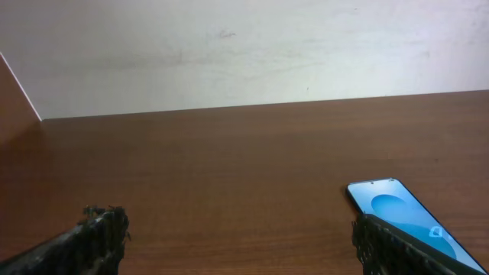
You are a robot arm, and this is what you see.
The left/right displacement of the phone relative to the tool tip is 17.6 centimeters right.
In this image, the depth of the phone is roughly 31.4 centimeters.
